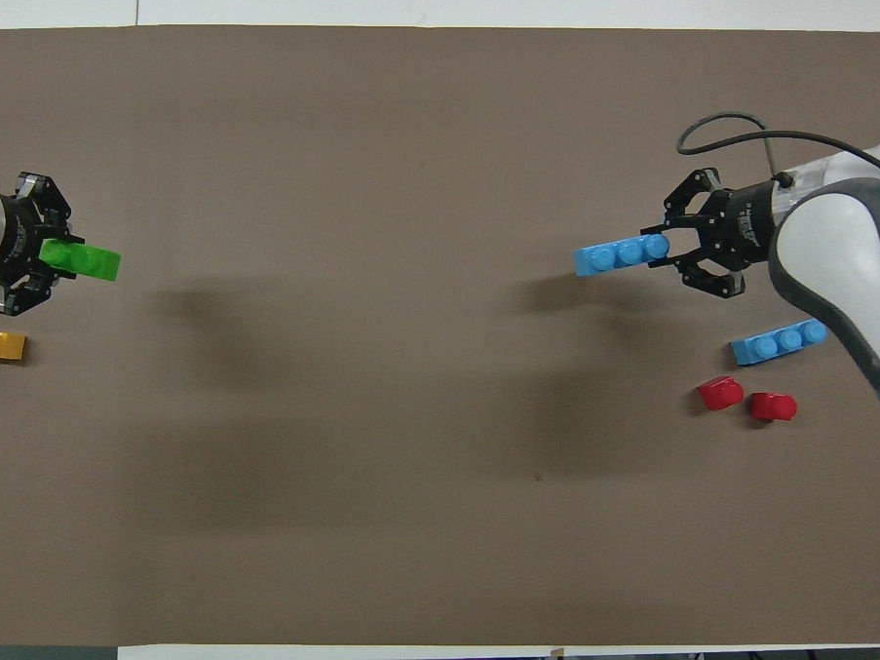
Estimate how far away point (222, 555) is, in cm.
81.9
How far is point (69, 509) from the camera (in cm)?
81.9
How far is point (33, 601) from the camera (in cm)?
81.1
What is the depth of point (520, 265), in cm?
86.6
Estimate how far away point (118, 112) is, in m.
0.884
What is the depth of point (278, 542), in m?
0.822
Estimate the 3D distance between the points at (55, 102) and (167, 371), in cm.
39.2
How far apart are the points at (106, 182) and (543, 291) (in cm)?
58.7
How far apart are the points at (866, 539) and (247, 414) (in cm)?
78.4
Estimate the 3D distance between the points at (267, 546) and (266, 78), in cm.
60.5
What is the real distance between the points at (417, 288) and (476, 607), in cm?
40.0
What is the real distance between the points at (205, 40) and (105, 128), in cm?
17.6
